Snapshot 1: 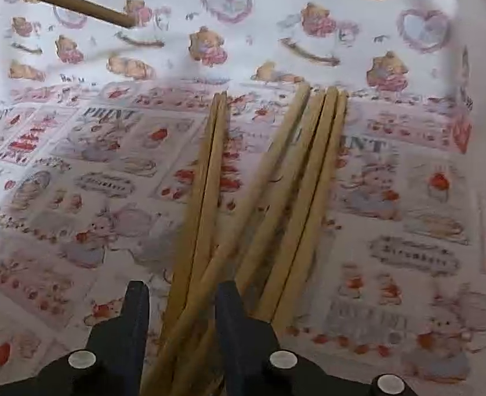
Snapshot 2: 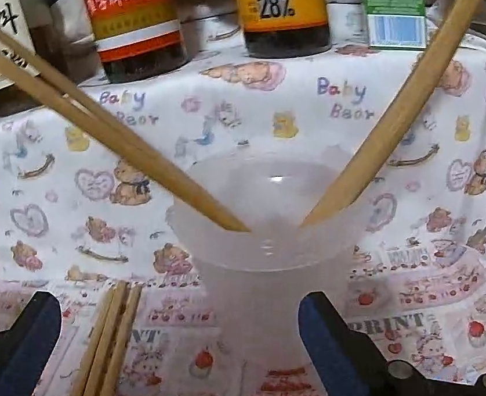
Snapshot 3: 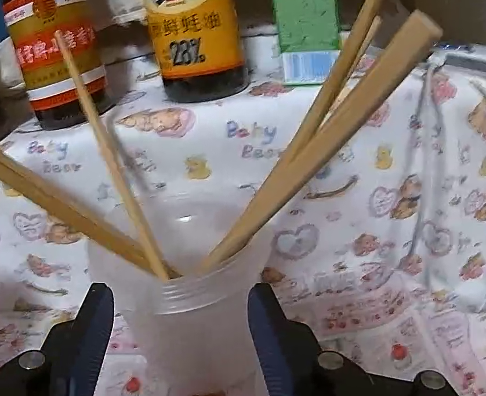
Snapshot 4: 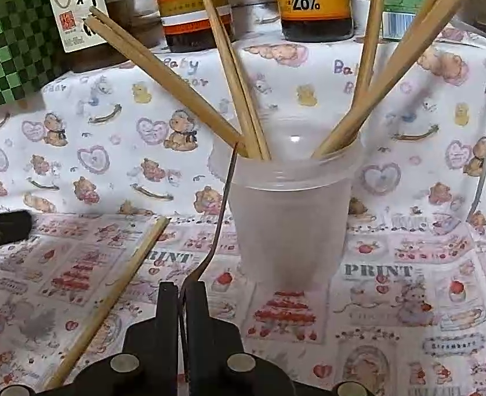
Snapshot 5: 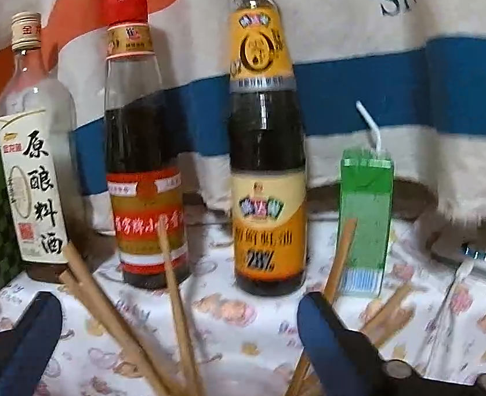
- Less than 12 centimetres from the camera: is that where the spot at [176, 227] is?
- no
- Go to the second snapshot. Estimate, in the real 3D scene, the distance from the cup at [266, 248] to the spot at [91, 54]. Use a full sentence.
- As the crow flies, the cup at [266, 248] to the spot at [91, 54] is 22.8 centimetres.
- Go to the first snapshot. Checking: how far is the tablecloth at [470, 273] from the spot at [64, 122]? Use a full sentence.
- The estimated distance from the spot at [64, 122] to the tablecloth at [470, 273] is 29.9 centimetres.
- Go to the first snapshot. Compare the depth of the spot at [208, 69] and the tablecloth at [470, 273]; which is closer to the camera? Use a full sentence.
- Of the spot at [208, 69] and the tablecloth at [470, 273], the shallower in depth is the tablecloth at [470, 273].
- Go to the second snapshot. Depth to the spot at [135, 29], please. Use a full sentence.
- The spot at [135, 29] has a depth from the camera of 20.3 centimetres.
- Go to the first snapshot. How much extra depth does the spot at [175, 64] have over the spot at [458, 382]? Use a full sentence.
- The difference in camera distance, the spot at [175, 64] minus the spot at [458, 382], is 16.0 centimetres.
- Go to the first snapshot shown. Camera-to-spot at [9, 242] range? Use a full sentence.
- From the lens, the spot at [9, 242] is about 18.2 centimetres away.
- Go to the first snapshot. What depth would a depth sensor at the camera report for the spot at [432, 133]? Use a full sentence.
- The depth at the spot at [432, 133] is 19.7 centimetres.
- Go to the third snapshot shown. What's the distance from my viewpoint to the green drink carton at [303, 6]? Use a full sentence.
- The camera sees the green drink carton at [303, 6] at a depth of 19.8 centimetres.
